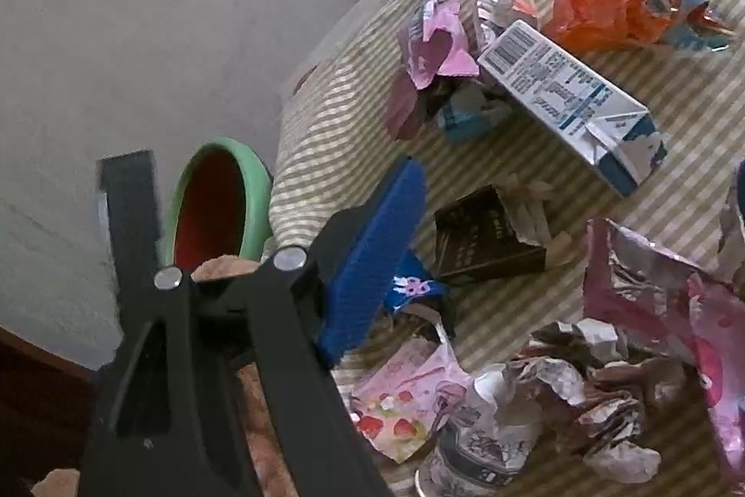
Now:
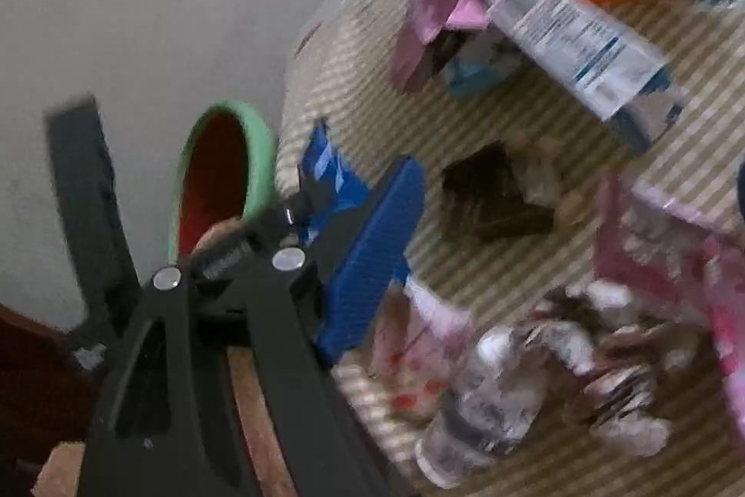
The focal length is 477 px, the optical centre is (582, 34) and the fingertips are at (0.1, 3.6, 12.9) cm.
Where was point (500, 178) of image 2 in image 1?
[493, 220]
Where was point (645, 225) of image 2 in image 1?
[632, 263]
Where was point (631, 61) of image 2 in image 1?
[616, 108]
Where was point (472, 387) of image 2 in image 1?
[469, 422]
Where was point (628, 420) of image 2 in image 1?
[620, 449]
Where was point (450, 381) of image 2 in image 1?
[448, 416]
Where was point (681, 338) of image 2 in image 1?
[668, 371]
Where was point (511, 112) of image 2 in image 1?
[503, 156]
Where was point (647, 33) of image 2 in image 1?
[631, 80]
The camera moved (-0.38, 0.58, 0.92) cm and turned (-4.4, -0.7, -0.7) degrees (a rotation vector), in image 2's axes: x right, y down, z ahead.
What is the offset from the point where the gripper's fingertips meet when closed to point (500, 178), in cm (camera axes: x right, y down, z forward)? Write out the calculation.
Same point in image 1: (493, 220)
Lens distortion: small
Without the rotation = (493, 220) rotated by (4.4, 0.7, 0.7) degrees = (499, 178)
Parallax in x = 499 − 500 = -1 px, too small to triangulate
Depth by eye ≈ 25.2 cm
Right of the camera ≈ -4.5 cm
Down from the camera ≈ 7.9 cm
From the fingertips = (right, down, depth) − fingertips = (-4.5, 7.9, 25.2) − (0.1, 3.6, 12.9) = (-4.6, 4.3, 12.3) cm
Would the fingertips close on that exact spot? no
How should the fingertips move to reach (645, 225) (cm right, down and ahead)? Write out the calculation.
Same point in image 1: (632, 263)
Lens distortion: significant, but it mostly cancels in the depth
Without the rotation = (632, 263) rotated by (4.4, 0.7, 0.7) degrees = (634, 220)
Parallax in x = 634 − 645 = -11 px
Pixels from centre = 634 − 582 = 52 px
Depth = (focal length × move right − pixels from centre × move ahead) ÷ parallax = (477 × (-0.38) − 52 × 0.92) ÷ (-11) = (-181.26 − 47.84) ÷ (-11) = -229.1 ÷ (-11) = 20.8 cm
Right of the camera ≈ 2.9 cm
Down from the camera ≈ 8.9 cm
From the fingertips = (right, down, depth) − fingertips = (2.9, 8.9, 20.8) − (0.1, 3.6, 12.9) = (2.8, 5.3, 7.9) cm
Would the fingertips close on that exact spot? no
